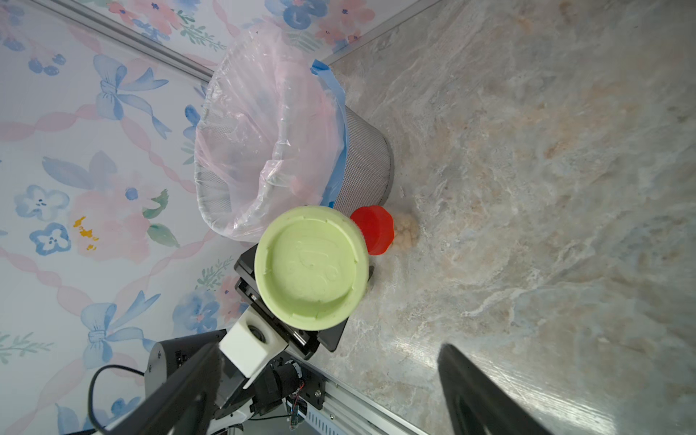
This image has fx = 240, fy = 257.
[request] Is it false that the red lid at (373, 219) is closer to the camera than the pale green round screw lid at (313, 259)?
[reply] yes
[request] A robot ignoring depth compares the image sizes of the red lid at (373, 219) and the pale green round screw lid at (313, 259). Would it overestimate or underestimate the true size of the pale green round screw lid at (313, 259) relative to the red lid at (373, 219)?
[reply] overestimate
